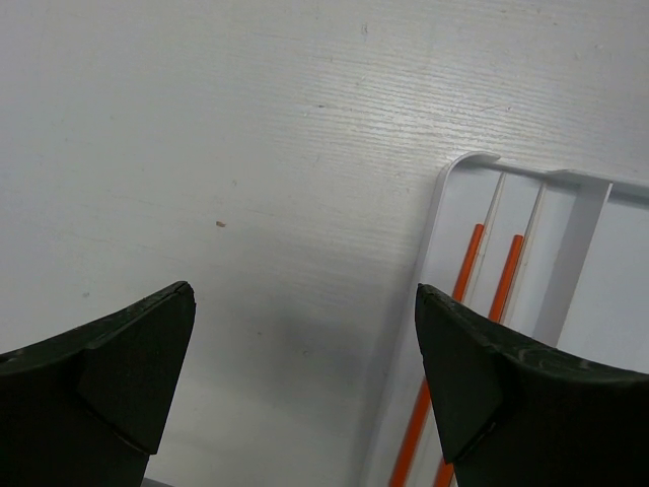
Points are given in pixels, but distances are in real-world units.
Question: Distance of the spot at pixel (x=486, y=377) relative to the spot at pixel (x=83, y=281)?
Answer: 29.5 centimetres

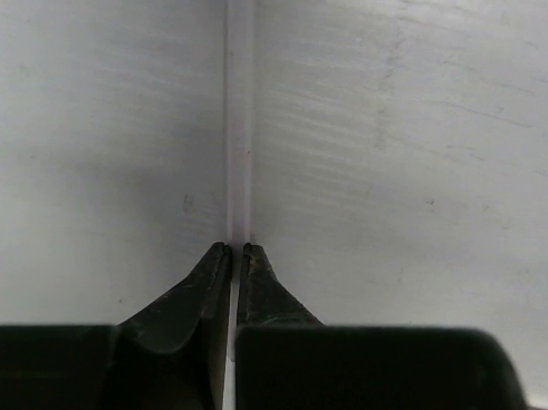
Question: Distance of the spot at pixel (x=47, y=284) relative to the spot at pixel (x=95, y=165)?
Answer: 5.5 centimetres

